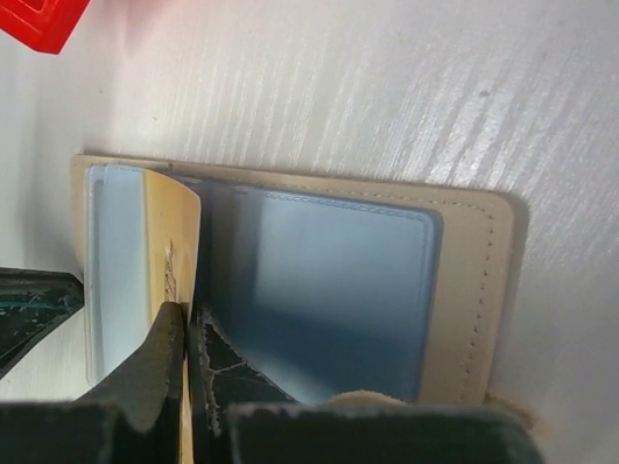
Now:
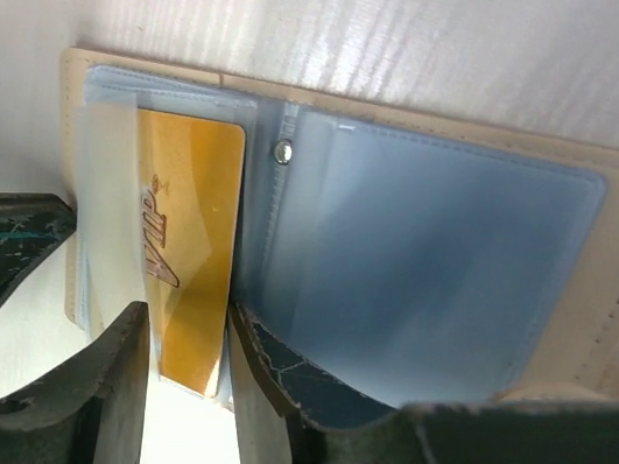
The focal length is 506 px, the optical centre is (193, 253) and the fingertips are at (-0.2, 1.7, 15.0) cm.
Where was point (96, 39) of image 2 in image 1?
[94, 144]
